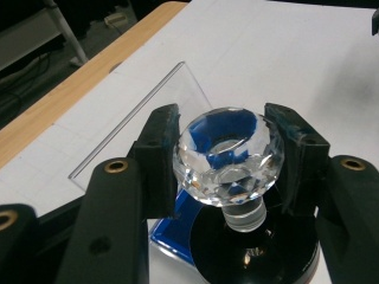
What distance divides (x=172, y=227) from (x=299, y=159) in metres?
0.163

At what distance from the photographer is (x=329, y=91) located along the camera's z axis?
30.3 cm

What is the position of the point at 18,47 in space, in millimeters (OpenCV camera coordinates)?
(-944, -522, 1490)

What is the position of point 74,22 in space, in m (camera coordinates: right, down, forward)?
(-0.785, -0.814, 1.811)

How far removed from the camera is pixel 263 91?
0.324 metres

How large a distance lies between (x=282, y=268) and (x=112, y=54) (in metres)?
0.467

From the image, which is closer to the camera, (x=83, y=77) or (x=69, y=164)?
(x=69, y=164)

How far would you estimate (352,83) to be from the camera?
30.4 centimetres

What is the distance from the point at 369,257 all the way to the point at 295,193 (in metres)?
0.034

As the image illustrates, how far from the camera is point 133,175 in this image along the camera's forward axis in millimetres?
75

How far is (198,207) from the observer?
22.5 cm

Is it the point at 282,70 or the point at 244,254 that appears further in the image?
the point at 282,70

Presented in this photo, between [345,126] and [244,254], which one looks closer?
[244,254]

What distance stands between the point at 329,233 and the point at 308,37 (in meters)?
0.390

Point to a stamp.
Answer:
(227, 157)

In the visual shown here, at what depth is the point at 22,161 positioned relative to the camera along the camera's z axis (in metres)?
0.325

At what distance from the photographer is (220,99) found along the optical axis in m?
0.330

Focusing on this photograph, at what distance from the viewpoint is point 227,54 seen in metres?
0.391
